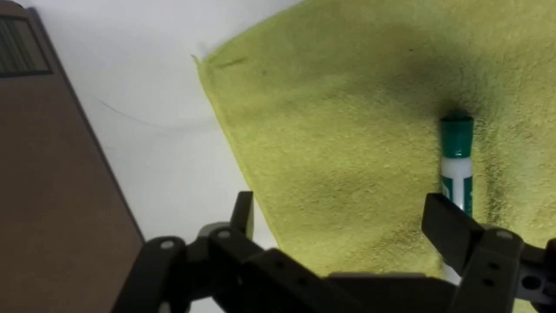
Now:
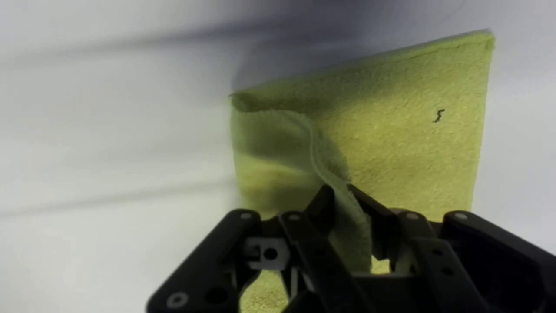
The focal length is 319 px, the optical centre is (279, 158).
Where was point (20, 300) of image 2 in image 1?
[206, 204]
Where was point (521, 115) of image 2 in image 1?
out of view
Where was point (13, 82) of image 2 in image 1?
out of view
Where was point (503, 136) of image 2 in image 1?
out of view
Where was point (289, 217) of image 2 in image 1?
on the gripper
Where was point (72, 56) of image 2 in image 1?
out of view
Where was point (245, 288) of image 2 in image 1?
on the gripper
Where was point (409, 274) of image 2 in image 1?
on the gripper
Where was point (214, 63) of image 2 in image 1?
out of view
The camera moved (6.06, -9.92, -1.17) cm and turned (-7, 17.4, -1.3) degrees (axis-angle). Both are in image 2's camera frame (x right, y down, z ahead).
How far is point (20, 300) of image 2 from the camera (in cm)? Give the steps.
Match in image 1: (206, 204)
Lens distortion: small
Without the rotation = (206, 204) rotated by (7, -17.4, 1.3) degrees = (93, 165)
Parallax in y = 165 - 300 = -135 px
Pixels from centre = 165 - 158 = 7 px
Depth = (focal length × move down - pixels from centre × move ahead) / parallax = (319 × (-9.92) - 7 × (-1.17)) / (-135) = (-3164.48 - (-8.19)) / (-135) = -3156.29 / (-135) = 23.4 cm
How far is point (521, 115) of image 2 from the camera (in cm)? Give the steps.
Match in image 1: out of view, so can't triangulate
Depth by eye ≈ 21.7 cm
